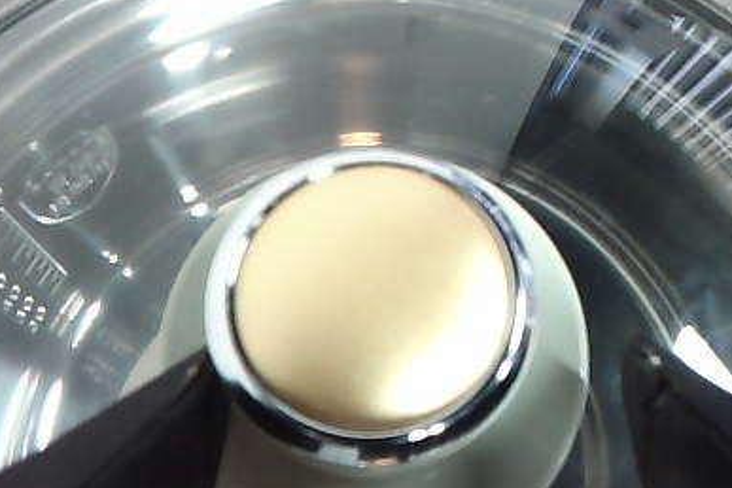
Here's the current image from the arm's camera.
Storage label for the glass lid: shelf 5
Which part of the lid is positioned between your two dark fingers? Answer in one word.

Knob

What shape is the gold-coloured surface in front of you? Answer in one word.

Round

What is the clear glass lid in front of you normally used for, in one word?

Covering

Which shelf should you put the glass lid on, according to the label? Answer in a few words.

Shelf 5

